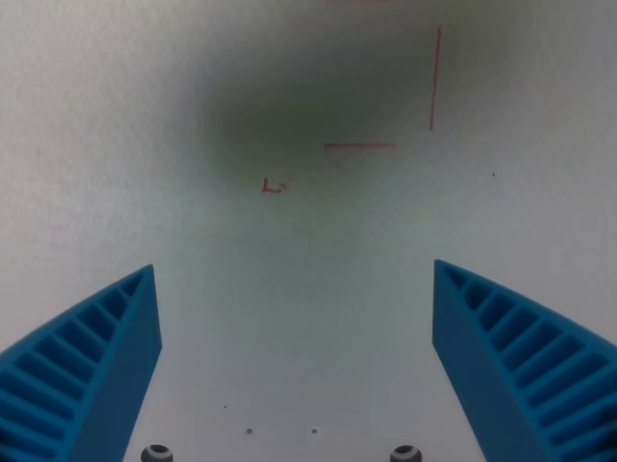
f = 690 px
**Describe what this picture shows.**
Two blue ribbed gripper fingers are over a bare, pale grey surface with a few thin red marks and a soft shadow on it.

**If I'm looking through this camera, how far away is the point at 276,186? Measure in cm. Tell me briefly.**
About 33.3 cm.

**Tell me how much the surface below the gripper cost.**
Can't tell from the photo.

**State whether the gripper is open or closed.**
It is open.

